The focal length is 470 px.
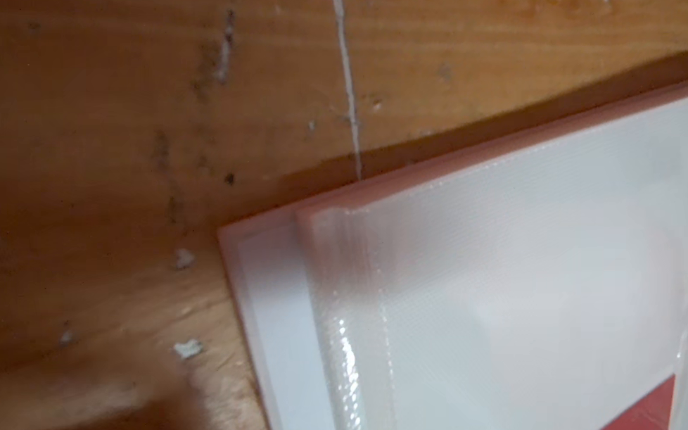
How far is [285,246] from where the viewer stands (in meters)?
0.100

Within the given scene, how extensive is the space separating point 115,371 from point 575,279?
0.130m

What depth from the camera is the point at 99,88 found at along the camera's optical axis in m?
0.083

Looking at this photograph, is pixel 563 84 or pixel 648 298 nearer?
pixel 563 84

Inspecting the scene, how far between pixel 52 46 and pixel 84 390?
0.178 feet

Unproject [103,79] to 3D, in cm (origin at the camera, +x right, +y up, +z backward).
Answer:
(-3.7, 2.0, -8.3)

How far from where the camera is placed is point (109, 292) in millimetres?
89

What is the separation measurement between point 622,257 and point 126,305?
154mm

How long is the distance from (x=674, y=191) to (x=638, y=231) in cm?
2.4

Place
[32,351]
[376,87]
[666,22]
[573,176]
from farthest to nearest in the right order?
[666,22] → [573,176] → [376,87] → [32,351]

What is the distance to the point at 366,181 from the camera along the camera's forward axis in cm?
11.0

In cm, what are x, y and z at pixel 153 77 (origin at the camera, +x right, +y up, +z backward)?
(-3.1, 2.1, -8.6)

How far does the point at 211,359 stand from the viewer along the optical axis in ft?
0.332

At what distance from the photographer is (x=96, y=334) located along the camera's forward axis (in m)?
0.090

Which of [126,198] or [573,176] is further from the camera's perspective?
[573,176]

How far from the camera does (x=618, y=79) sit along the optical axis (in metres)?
0.149

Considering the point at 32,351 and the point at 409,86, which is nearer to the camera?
the point at 32,351

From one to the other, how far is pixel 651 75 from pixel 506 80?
7.5 cm

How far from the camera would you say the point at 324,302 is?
0.339 feet

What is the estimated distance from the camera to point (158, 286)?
0.305 ft

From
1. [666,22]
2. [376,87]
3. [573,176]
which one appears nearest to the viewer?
[376,87]

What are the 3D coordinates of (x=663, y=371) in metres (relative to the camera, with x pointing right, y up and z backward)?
(0.147, -0.067, -0.195)

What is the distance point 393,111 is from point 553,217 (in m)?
0.060
